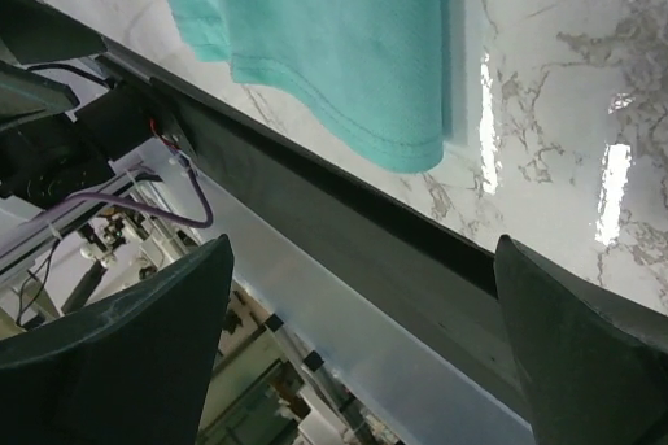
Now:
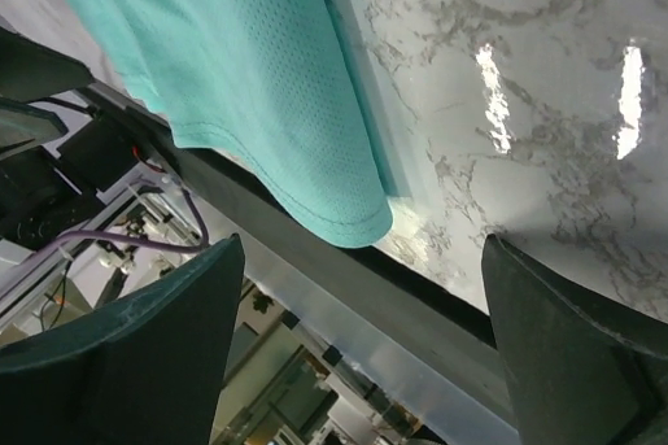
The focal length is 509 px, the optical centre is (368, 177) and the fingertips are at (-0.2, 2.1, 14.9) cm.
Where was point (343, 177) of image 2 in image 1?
[415, 91]
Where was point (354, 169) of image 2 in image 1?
[427, 84]
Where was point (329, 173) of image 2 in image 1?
[404, 85]
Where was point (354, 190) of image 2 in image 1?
[422, 107]
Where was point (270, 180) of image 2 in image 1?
[329, 108]
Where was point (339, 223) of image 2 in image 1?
[399, 144]
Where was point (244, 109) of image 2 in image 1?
[320, 31]
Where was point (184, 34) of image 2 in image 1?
out of view
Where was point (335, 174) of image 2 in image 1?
[409, 87]
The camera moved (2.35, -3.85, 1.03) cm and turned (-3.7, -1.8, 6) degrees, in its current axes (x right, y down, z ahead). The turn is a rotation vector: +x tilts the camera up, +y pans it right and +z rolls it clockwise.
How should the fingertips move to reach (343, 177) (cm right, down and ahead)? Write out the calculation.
Match in image 1: (415, 91)
Lens distortion: small
Without the rotation = (415, 91) rotated by (3.7, 1.8, -6) degrees = (421, 51)
Parallax in y = 51 - 177 = -126 px
Pixels from centre = 51 - 177 = -126 px
Depth = (focal length · move down - pixels from centre · move ahead) / parallax = (509 · (-3.85) - (-126) · 1.03) / (-126) = (-1959.65 - (-129.78)) / (-126) = -1829.87 / (-126) = 14.5 cm
Right of the camera = (x - centre x) · depth / focal length = (343 - 368) · 14.5 / 509 = -0.7 cm
Down from the camera = (y - centre y) · depth / focal length = (177 - 177) · 14.5 / 509 = 0.0 cm
Offset = (right, down, depth) - fingertips = (-0.7, 0.0, 14.5) - (-0.2, 2.1, 14.9) = (-0.5, -2.1, -0.4) cm
Between the fingers? maybe
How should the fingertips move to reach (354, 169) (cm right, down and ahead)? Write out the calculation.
Match in image 1: (427, 84)
Lens distortion: small
Without the rotation = (427, 84) rotated by (3.7, 1.8, -6) degrees = (432, 43)
Parallax in y = 43 - 169 = -126 px
Pixels from centre = 43 - 177 = -134 px
Depth = (focal length · move down - pixels from centre · move ahead) / parallax = (509 · (-3.85) - (-134) · 1.03) / (-126) = (-1959.65 - (-138.02)) / (-126) = -1821.63 / (-126) = 14.5 cm
Right of the camera = (x - centre x) · depth / focal length = (354 - 368) · 14.5 / 509 = -0.4 cm
Down from the camera = (y - centre y) · depth / focal length = (169 - 177) · 14.5 / 509 = -0.2 cm
Offset = (right, down, depth) - fingertips = (-0.4, -0.2, 14.5) - (-0.2, 2.1, 14.9) = (-0.2, -2.3, -0.4) cm
Between the fingers? no
